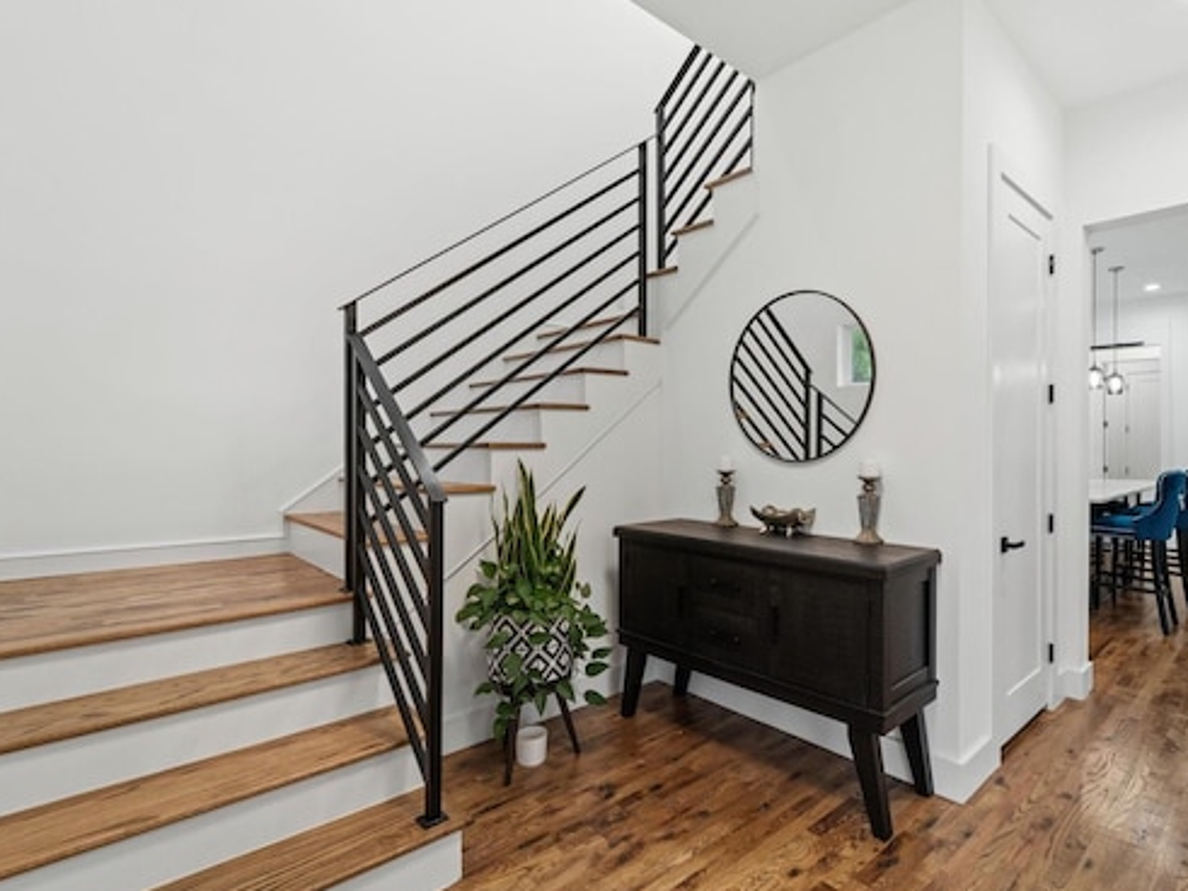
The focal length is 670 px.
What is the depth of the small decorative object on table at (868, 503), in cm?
260.5
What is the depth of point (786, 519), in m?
2.859
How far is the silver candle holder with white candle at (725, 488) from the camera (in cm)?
311.2
